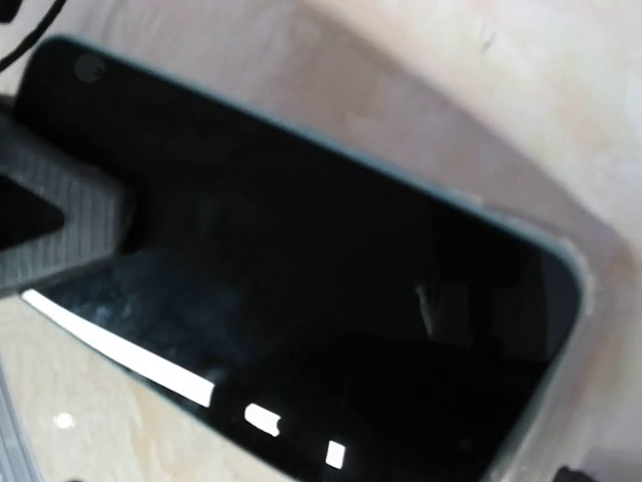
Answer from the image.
Query: What's the length of the vector from the point at (21, 379) to the point at (456, 29) (mm)? Tell me briefly.
Result: Just about 320 millimeters.
Query: How far is the point at (456, 29) from me, looking through this camera (mm)? Tell me briefly.
Result: Depth: 120 millimeters.
Query: Does the point at (405, 45) appear deeper in the image than the point at (280, 237)?
Result: Yes
Query: Next: the point at (358, 234) or the point at (21, 379), which is closer to the camera? Tell me briefly.
Result: It's the point at (358, 234).
Query: Please report the distance between the lens and the point at (13, 143). (Unit: mm) Tell me briefly.
Result: Close to 112 millimeters.
Query: What is the depth value of the point at (193, 359) (mm)? Tell me briefly.
Result: It's 113 millimeters away.
Query: how far between the point at (405, 45) and the point at (13, 143)
(Unit: mm) Tell me briefly.
Result: Roughly 103 millimeters.
